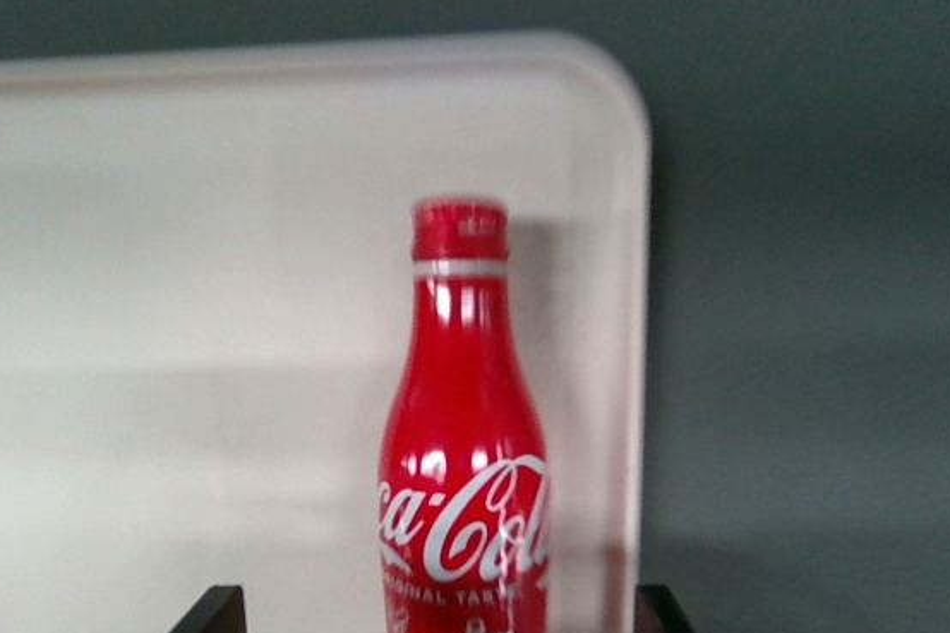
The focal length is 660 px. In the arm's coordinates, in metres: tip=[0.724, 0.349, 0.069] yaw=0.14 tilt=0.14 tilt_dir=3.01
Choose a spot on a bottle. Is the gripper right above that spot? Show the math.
Bottle: at (463, 481)
Spot straight below the gripper: (453, 554)
Gap right in the picture ≈ 0.003 m
Gap up in the picture ≈ 0.021 m
Picture right, in the arm's axes = (cos(yaw), sin(yaw)) = (cos(0.14), sin(0.14)) = (0.990, 0.140)
Picture up, in the arm's axes = (-sin(yaw), cos(yaw)) = (-0.140, 0.990)
Move = gap right × picture right + gap up × picture up = 0.003 × (0.990, 0.140) + 0.021 × (-0.140, 0.990) = (0.000, 0.021) m
Target = tip + move = (0.724, 0.349) + (0.000, 0.021) = (0.724, 0.370) m
Length of the move = √(0.000² + 0.021²) = 0.021 m
Lined up (within 0.02 m)? 0.021 ≥ 0.02, so no
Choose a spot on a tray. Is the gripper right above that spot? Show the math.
Tray: at (144, 426)
Spot straight below the gripper: (453, 554)
Gap right in the picture ≈ -0.133 m
Gap up in the picture ≈ 0.025 m
Picture right, in the arm's axes = (cos(yaw), sin(yaw)) = (cos(0.14), sin(0.14)) = (0.990, 0.140)
Picture up, in the arm's axes = (-sin(yaw), cos(yaw)) = (-0.140, 0.990)
Move = gap right × picture right + gap up × picture up = -0.133 × (0.990, 0.140) + 0.025 × (-0.140, 0.990) = (-0.135, 0.006) m
Target = tip + move = (0.724, 0.349) + (-0.135, 0.006) = (0.589, 0.355) m
Length of the move = √((-0.135)² + 0.006²) = 0.135 m
Lined up (within 0.02 m)? 0.135 ≥ 0.02, so no
